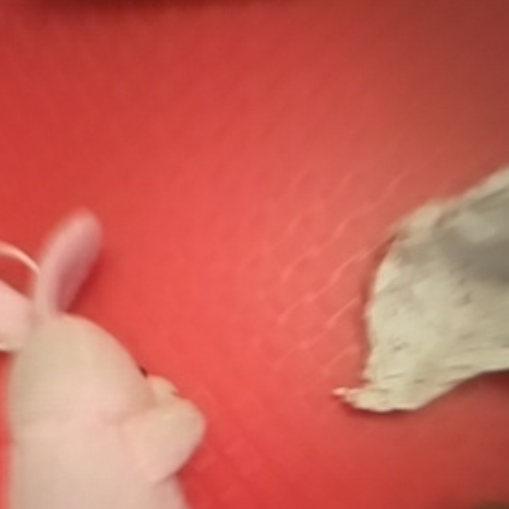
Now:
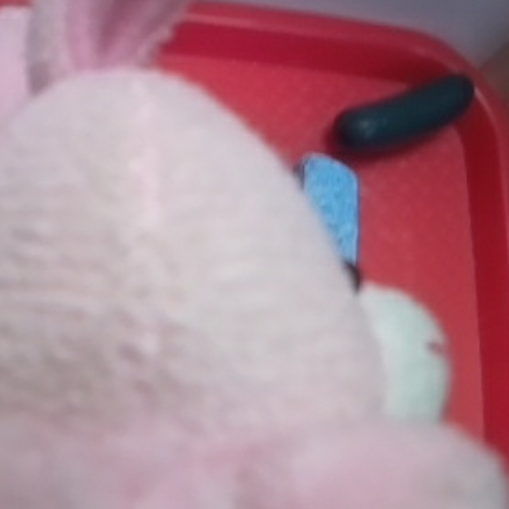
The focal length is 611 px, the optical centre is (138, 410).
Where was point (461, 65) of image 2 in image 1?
out of view
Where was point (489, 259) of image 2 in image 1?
out of view
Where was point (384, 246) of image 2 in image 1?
out of view
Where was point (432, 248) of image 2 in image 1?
out of view
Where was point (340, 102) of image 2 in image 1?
out of view
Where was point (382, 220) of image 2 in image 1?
out of view
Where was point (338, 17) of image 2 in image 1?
out of view
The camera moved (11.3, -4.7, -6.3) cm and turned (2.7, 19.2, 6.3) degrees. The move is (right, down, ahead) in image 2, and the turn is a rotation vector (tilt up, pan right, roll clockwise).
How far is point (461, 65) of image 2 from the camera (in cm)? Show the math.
Match in image 1: out of view, so can't triangulate
Depth by eye ≈ 28.1 cm
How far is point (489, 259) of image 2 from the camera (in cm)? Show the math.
Match in image 1: out of view, so can't triangulate
Depth by eye ≈ 28.6 cm
